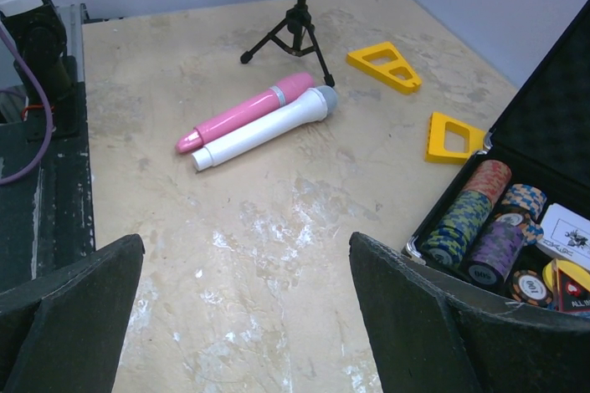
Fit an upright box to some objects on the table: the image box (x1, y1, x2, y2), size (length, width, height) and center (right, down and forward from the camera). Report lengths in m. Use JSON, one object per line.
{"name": "white microphone", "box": [192, 85, 337, 171], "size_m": [0.225, 0.036, 0.046], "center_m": [-0.038, -0.092, 0.506]}
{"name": "pink microphone", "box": [176, 73, 315, 154], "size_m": [0.227, 0.031, 0.041], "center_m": [-0.066, -0.115, 0.521]}

